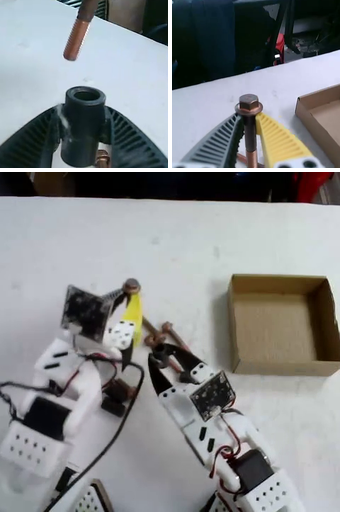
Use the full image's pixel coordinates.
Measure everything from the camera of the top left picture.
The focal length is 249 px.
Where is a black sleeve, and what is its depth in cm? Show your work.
Pixel: (84, 124)
Endpoints: (68, 164), (88, 87)
Apparent size = √((88 − 68)² + (164 − 87)²) = 80 px
True size ≈ 4.0 cm
Depth = focal length × true size / apparent size = 249 × 4.0 / 80 = 12.4 cm
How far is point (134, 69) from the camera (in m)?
0.391
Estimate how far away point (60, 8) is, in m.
0.543
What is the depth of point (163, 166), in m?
0.087
